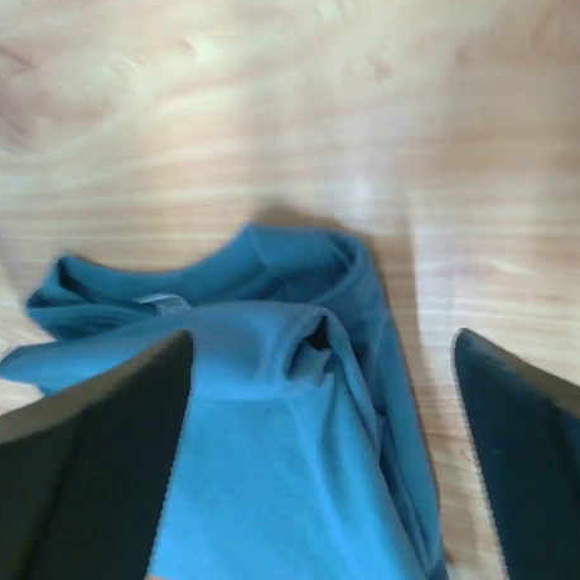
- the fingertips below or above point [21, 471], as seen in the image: above
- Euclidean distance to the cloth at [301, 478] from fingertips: 11 cm
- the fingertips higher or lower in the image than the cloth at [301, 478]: higher
